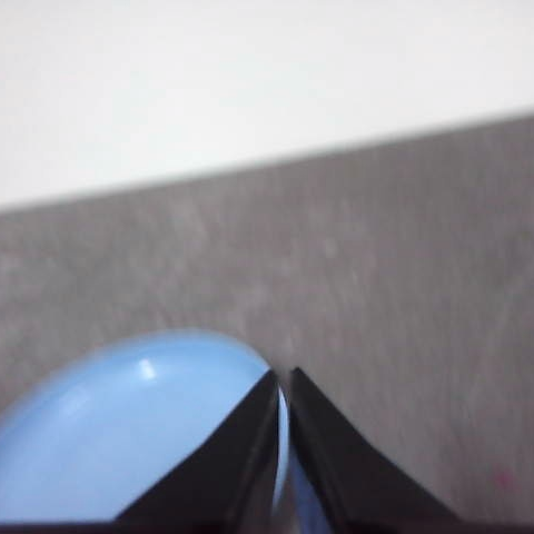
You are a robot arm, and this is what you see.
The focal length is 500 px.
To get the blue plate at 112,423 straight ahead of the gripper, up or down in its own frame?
Down.

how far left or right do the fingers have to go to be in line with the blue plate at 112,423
Left by 11.4 cm.

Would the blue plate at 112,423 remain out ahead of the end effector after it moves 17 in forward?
No.

